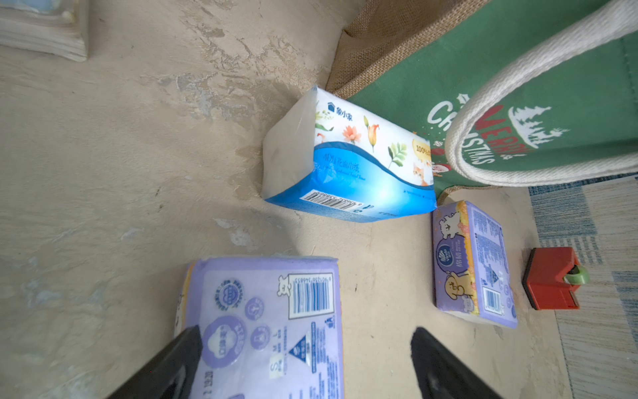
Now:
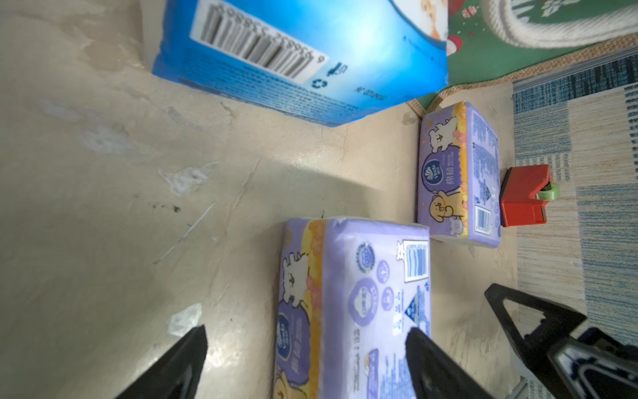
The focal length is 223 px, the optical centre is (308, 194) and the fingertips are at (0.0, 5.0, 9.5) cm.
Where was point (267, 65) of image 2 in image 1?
[331, 205]
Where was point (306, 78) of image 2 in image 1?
[350, 209]
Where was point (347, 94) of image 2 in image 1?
[373, 214]
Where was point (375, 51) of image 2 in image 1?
[388, 199]
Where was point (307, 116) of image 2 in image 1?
[347, 219]
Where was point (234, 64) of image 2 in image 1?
[315, 204]
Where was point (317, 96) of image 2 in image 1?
[355, 214]
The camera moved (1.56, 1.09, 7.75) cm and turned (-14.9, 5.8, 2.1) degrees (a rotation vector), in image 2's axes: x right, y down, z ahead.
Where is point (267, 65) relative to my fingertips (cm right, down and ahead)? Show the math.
Same point in image 1: (331, 205)
Lens distortion: small, but non-square pixels can throw off triangulation
Depth ≈ 8.9 cm
Right of the camera ≈ -1.6 cm
Down from the camera ≈ -4.8 cm
Offset = (right, down, depth) − fingertips = (-1.6, -4.8, 8.9) − (0.0, 5.0, 9.5) = (-1.6, -9.8, -0.6) cm
If I closed now, would that point be between the fingertips? no
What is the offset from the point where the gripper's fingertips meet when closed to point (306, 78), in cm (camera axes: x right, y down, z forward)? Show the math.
Same point in image 1: (350, 209)
Lens distortion: small, but non-square pixels can throw off triangulation
Depth ≈ 9.8 cm
Right of the camera ≈ -0.1 cm
Down from the camera ≈ -4.8 cm
Offset = (right, down, depth) − fingertips = (-0.1, -4.8, 9.8) − (0.0, 5.0, 9.5) = (-0.1, -9.8, 0.3) cm
If I closed now, would that point be between the fingertips? no
